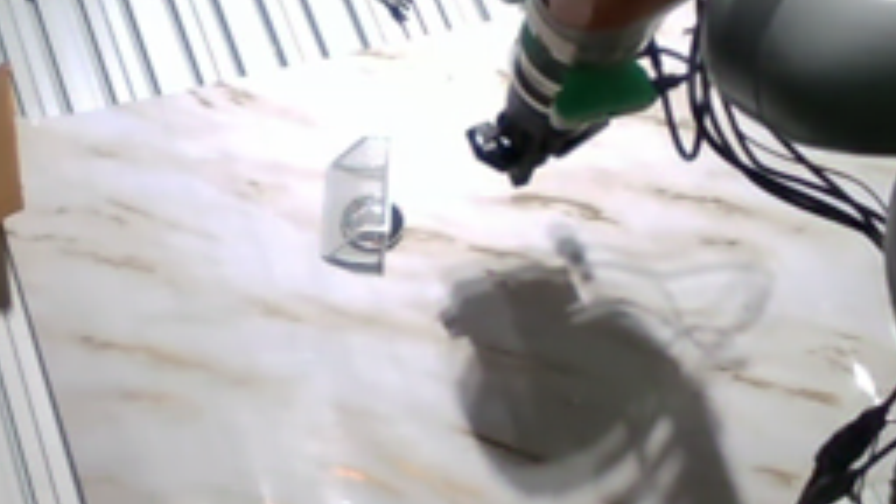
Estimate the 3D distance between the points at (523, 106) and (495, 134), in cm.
5.3
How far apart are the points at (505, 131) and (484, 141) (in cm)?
2.1
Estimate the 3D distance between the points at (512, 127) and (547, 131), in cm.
3.7
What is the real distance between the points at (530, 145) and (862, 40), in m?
0.47
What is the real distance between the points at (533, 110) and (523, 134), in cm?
5.7
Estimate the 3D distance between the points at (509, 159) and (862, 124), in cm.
49.9
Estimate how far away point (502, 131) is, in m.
1.31
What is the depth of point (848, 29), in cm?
87.0
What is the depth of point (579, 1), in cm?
108.7
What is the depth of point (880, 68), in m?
0.87
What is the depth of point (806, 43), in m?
0.88
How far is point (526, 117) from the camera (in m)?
1.27
